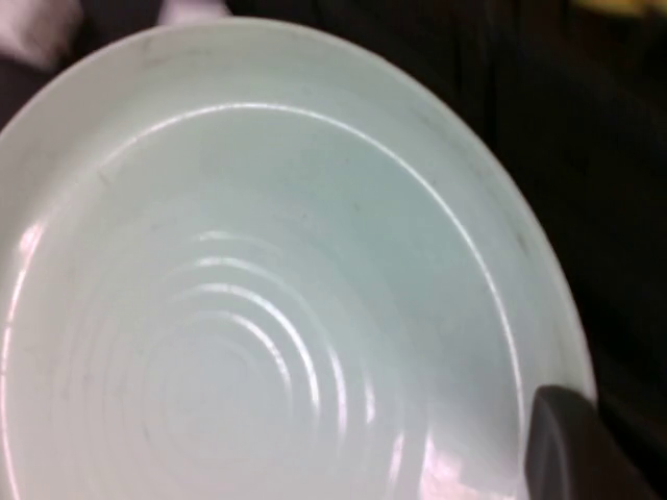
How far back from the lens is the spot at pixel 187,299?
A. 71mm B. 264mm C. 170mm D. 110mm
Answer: C.
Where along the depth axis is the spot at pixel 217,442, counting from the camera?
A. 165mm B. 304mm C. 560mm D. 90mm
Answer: A.
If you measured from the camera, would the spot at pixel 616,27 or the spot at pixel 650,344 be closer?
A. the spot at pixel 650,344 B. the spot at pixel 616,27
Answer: A.
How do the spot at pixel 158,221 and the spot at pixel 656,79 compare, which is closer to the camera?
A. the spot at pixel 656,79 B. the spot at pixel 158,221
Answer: B.
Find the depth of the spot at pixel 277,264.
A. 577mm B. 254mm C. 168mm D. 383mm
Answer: C.
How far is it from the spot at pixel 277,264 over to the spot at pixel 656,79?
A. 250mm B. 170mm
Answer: A.
